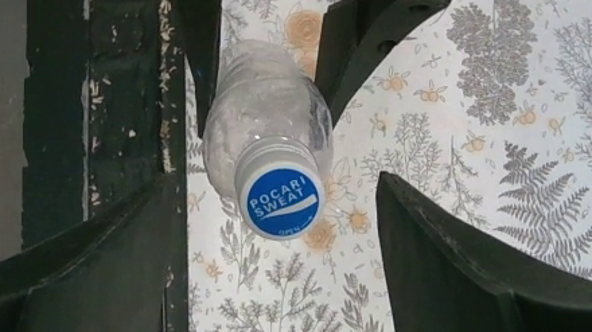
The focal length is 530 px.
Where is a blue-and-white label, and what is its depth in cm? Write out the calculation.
Position in the image: (283, 196)
Endpoints: (248, 202), (319, 202)
Span in pixels = 319 − 248 = 71 px
Physical span ≈ 2.4 cm
Distance = focal length × physical span ÷ span in pixels = 530 × 2.4 ÷ 71 = 17.9 cm
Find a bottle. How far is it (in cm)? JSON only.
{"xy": [268, 136], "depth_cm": 20.2}
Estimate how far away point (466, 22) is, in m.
0.514
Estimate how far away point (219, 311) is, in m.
0.452
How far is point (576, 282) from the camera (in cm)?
7.4
